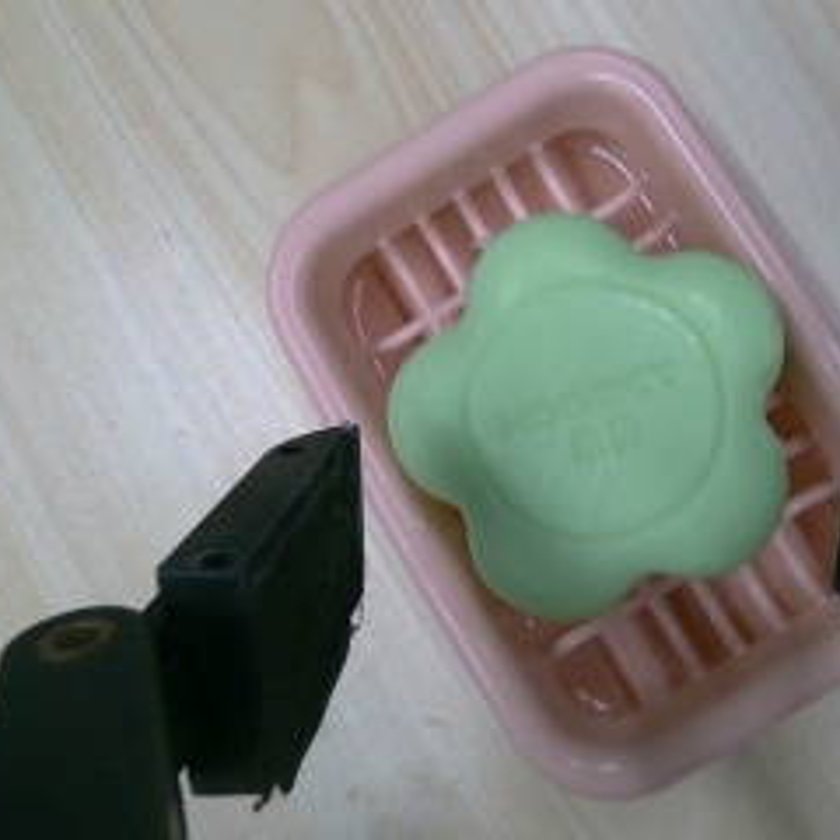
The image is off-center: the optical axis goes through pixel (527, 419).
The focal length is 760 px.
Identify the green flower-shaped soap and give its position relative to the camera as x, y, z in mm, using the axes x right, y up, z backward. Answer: 10, -3, -115
